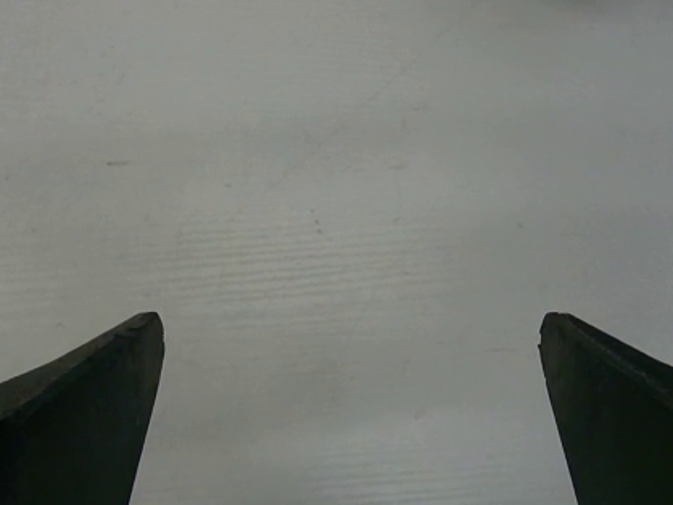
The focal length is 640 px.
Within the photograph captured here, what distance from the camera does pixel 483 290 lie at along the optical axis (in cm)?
29.5

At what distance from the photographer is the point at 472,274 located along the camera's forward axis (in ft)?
0.970

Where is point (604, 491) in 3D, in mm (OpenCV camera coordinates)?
(48, 43, 112)

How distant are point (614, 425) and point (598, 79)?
0.260 meters

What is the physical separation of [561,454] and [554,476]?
1.0 centimetres

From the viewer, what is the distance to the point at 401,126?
30.6 centimetres

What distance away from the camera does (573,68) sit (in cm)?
32.1

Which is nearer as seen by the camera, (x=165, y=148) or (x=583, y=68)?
(x=165, y=148)

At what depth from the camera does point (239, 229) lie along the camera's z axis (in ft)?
0.951

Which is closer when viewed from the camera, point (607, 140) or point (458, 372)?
point (458, 372)

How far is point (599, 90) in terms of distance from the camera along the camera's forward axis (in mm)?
320

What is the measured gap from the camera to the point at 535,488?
0.919ft

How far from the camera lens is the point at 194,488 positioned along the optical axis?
268 millimetres

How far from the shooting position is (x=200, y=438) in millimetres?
272

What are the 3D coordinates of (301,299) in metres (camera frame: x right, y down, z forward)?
(-0.015, 0.021, 0.286)

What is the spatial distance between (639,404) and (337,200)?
0.691ft

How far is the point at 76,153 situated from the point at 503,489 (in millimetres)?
243

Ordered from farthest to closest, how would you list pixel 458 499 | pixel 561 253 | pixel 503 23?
pixel 503 23, pixel 561 253, pixel 458 499

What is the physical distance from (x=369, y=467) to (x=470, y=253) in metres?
0.107

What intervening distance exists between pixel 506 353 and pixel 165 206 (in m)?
0.169

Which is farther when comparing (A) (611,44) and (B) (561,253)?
(A) (611,44)

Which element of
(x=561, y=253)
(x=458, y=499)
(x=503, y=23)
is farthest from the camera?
(x=503, y=23)

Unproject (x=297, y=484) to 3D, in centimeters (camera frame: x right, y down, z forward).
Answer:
(-1.7, 9.9, 27.2)
